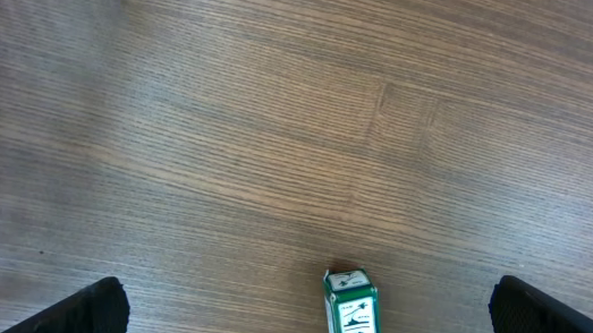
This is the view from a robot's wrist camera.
<question>What's the depth to the surface at [443, 31]?</question>
<answer>23.3 cm</answer>
<question>Where along the depth axis is the surface at [246, 2], counting from the camera?</question>
<answer>22.4 cm</answer>
<question>Estimate depth: the surface at [285, 287].</question>
<answer>24.5 cm</answer>
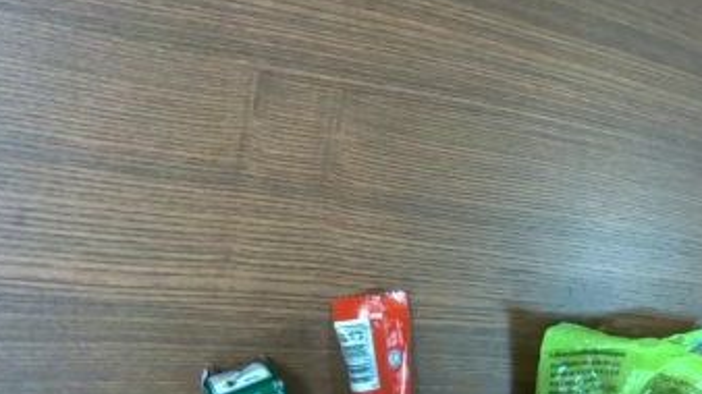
<question>What's the depth to the surface at [595, 71]?</question>
<answer>34.2 cm</answer>
<question>Where along the depth axis is the surface at [626, 295], counting from the camera?</question>
<answer>35.7 cm</answer>
<question>Estimate depth: the surface at [17, 154].</question>
<answer>27.2 cm</answer>
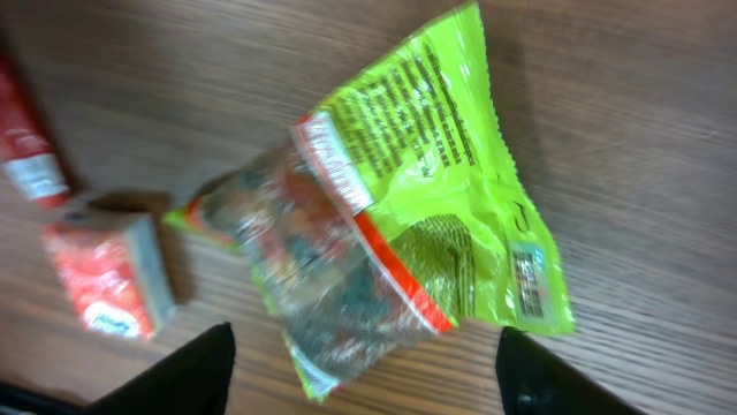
<question>What's the depth to the surface at [450, 213]?</question>
<answer>15.2 cm</answer>
<question>Where along the depth axis is the surface at [682, 183], counting from the camera?</question>
<answer>15.8 cm</answer>
<question>Estimate depth: the surface at [567, 81].</question>
<answer>15.0 cm</answer>
